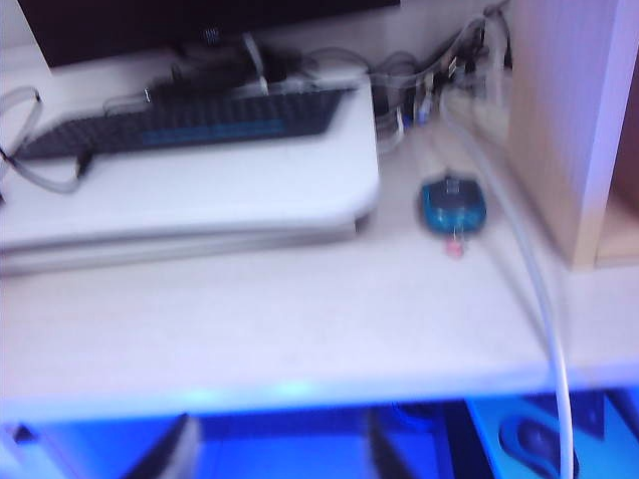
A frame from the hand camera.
What distance is the spot at pixel (187, 384) from the camera at? Tell me briefly. The depth of the spot at pixel (187, 384) is 33.1 cm.
Would you say the spot at pixel (462, 129) or the spot at pixel (250, 208) is farther from the camera? Use a full sentence. Checking the spot at pixel (462, 129) against the spot at pixel (250, 208), the farther from the camera turns out to be the spot at pixel (462, 129).
What depth does the camera see the spot at pixel (339, 18) at? Use a full sentence. The spot at pixel (339, 18) is at a depth of 63.4 cm.
How far off is the spot at pixel (204, 123) from whoever took this picture? Use a full sentence. The camera depth at the spot at pixel (204, 123) is 55.3 cm.
What's the depth of the spot at pixel (314, 260) in this frame? Use a full sentence. From where the picture was taken, the spot at pixel (314, 260) is about 42.2 cm away.
Tell me how far into the scene the spot at pixel (340, 420) sits, measured from the camera. Use a full sentence. The distance between the lens and the spot at pixel (340, 420) is 111.9 cm.
